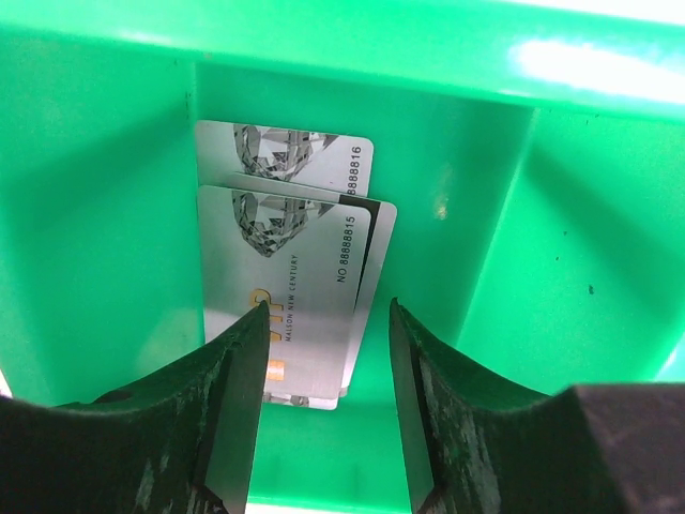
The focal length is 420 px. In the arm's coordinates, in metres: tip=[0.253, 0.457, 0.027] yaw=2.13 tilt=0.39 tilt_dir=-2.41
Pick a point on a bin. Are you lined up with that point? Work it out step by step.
Bin: pixel (524, 127)
Spot straight below the gripper: (331, 298)
Gap right in the picture ≈ 0.059 m
Gap up in the picture ≈ 0.064 m
Picture right, in the arm's axes = (cos(yaw), sin(yaw)) = (cos(2.13), sin(2.13)) = (-0.531, 0.848)
Picture up, in the arm's axes = (-sin(yaw), cos(yaw)) = (-0.848, -0.531)
Move = gap right × picture right + gap up × picture up = 0.059 × (-0.531, 0.848) + 0.064 × (-0.848, -0.531) = (-0.086, 0.016) m
New position = tip + move = (0.253, 0.457) + (-0.086, 0.016) = (0.167, 0.473) m
Length of the move = √((-0.086)² + 0.016²) = 0.087 m
Lined up (within 0.02 m)? 0.087 ≥ 0.02, so no
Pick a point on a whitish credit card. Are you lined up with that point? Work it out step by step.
Whitish credit card: pixel (317, 160)
Spot straight below the gripper: (331, 298)
Gap right in the picture ≈ -0.003 m
Gap up in the picture ≈ 0.053 m
Picture right, in the arm's axes = (cos(yaw), sin(yaw)) = (cos(2.13), sin(2.13)) = (-0.531, 0.848)
Picture up, in the arm's axes = (-sin(yaw), cos(yaw)) = (-0.848, -0.531)
Move = gap right × picture right + gap up × picture up = -0.003 × (-0.531, 0.848) + 0.053 × (-0.848, -0.531) = (-0.043, -0.031) m
New position = tip + move = (0.253, 0.457) + (-0.043, -0.031) = (0.210, 0.426) m
Length of the move = √((-0.043)² + (-0.031)²) = 0.053 m
Lined up (within 0.02 m)? 0.053 ≥ 0.02, so no
